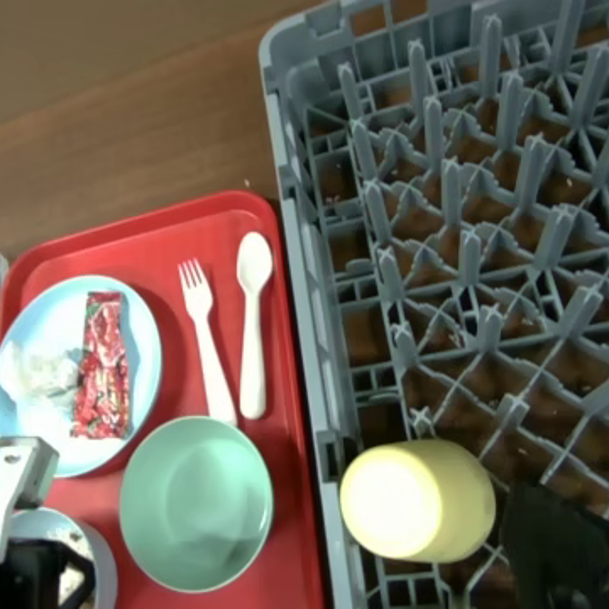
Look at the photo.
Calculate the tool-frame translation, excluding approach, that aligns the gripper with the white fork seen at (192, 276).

Left 1.9 inches, down 4.5 inches

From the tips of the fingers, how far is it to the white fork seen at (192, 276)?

16.2 inches

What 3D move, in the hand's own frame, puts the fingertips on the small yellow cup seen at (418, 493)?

Right 3.6 inches, down 5.3 inches, forward 5.7 inches

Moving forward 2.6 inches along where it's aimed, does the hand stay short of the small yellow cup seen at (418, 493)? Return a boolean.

True

